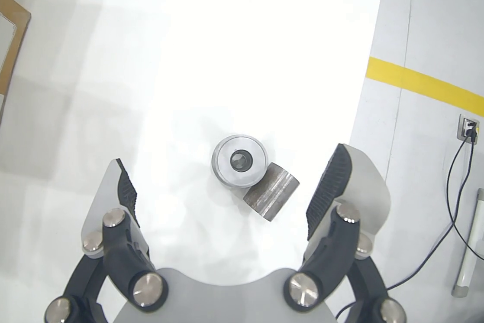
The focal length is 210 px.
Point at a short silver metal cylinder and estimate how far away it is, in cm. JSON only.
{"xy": [238, 166], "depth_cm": 19.1}
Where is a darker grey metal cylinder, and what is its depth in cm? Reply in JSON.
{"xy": [271, 191], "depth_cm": 20.7}
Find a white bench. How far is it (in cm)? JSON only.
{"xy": [225, 17], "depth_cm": 25.3}
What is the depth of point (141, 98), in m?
0.246
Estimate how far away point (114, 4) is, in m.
0.253
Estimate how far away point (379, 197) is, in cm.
8.1
